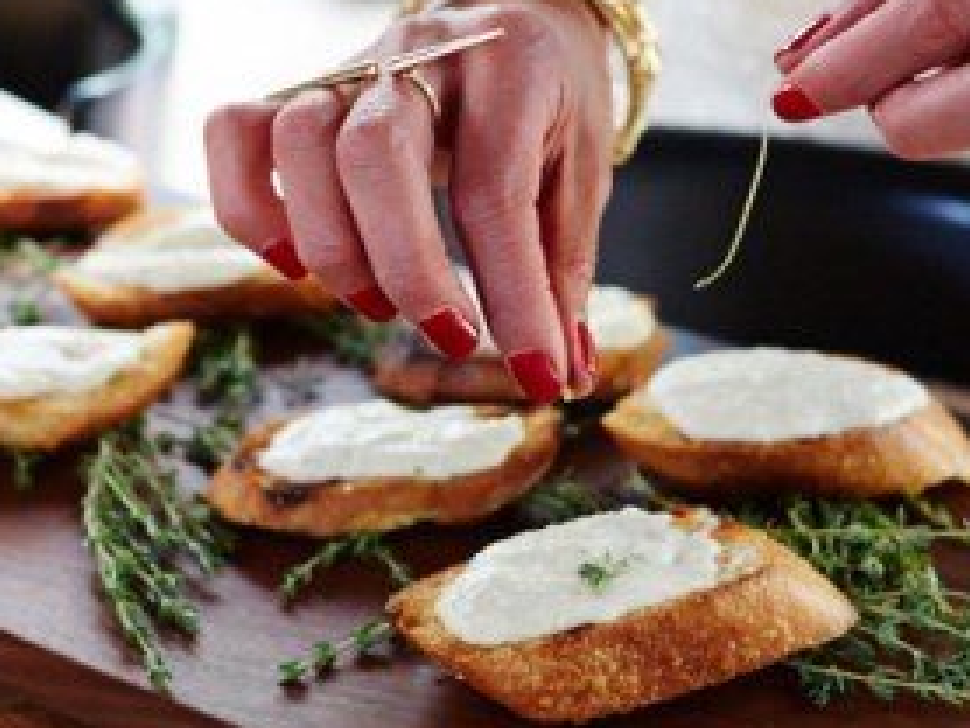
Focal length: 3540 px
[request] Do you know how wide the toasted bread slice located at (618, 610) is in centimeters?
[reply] 4.4 cm
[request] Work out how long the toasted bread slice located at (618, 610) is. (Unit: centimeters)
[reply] 9.7 cm
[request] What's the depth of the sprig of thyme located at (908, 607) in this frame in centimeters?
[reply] 80.2 cm
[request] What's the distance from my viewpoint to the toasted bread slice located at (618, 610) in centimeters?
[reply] 77.1 cm
